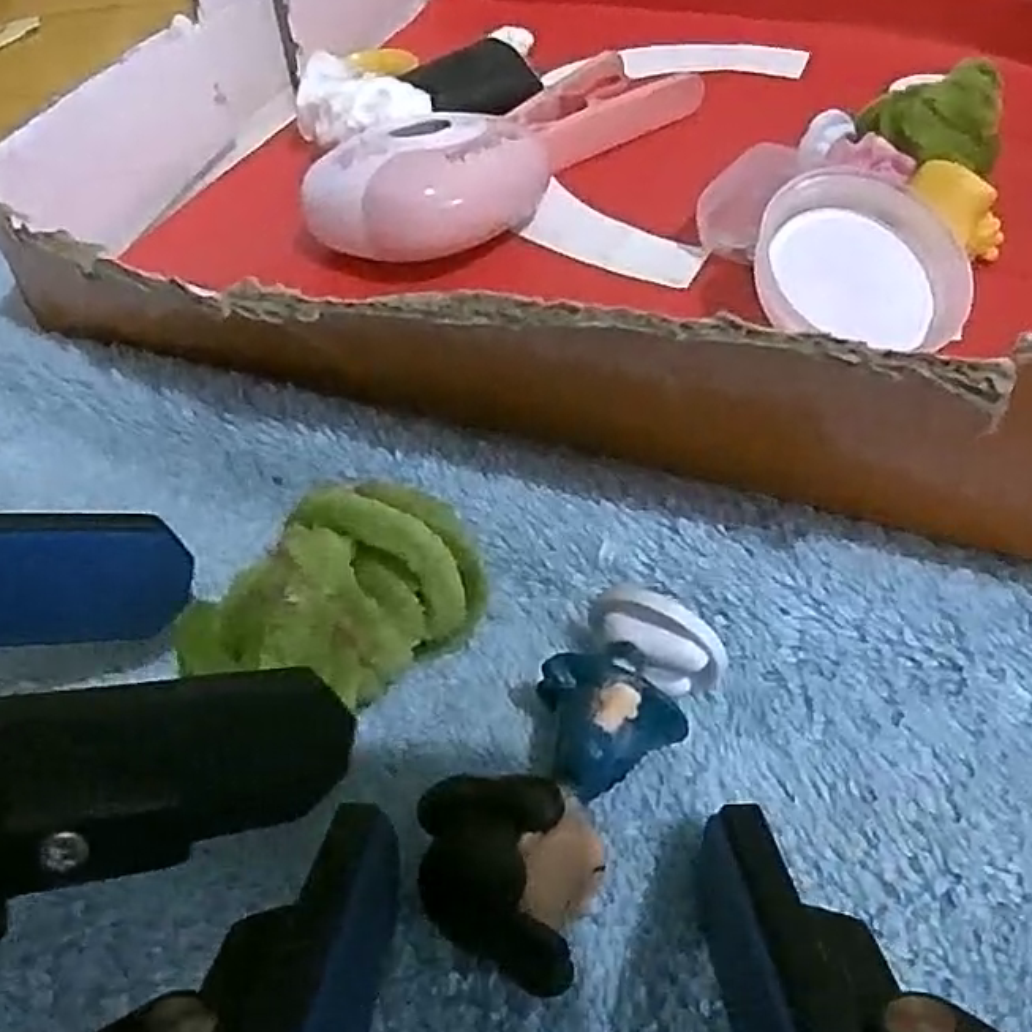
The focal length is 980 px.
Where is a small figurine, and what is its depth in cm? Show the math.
Location: (511, 871)
Endpoints: (417, 884), (599, 888)
Span in the image = √((599 − 417)² + (888 − 884)²) = 182 px
Actual span ≈ 2.2 cm
Depth = focal length × actual span / span in the image = 980 × 2.2 / 182 = 11.8 cm
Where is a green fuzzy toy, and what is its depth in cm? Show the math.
Location: (370, 579)
Endpoints: (273, 545), (399, 677)
Span in the image = √((399 − 273)² + (677 − 545)²) = 182 px
Actual span ≈ 2.5 cm
Depth = focal length × actual span / span in the image = 980 × 2.5 / 182 = 13.5 cm
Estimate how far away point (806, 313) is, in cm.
16.6
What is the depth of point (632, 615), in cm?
13.4
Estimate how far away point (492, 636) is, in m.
0.150
